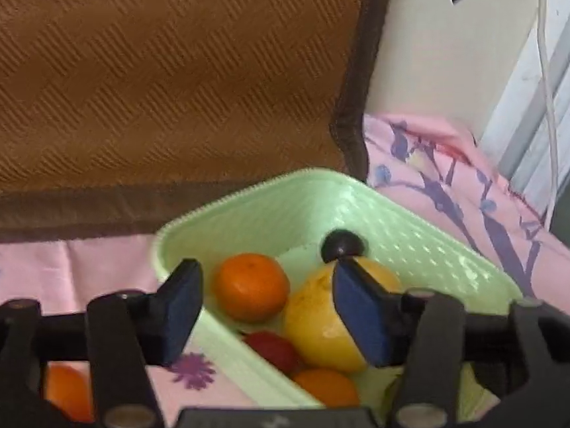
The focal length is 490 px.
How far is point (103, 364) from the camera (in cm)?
7.2
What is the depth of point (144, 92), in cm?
35.7
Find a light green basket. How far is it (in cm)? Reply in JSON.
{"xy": [283, 218], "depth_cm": 32.0}
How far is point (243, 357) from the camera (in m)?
0.187
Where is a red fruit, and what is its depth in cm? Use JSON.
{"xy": [286, 356], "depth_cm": 21.9}
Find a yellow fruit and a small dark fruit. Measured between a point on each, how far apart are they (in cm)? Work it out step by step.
Yellow fruit: at (316, 329), depth ≈ 21.9 cm
Small dark fruit: at (341, 242), depth ≈ 31.6 cm
Difference in the image plane ≈ 3.4 cm
Depth difference = 31.6 - 21.9 = 9.7 cm
Straight-line distance = sqrt(difference in the image plane^2 + depth difference^2) = sqrt(3.4^2 + 9.7^2) = 10.3 cm
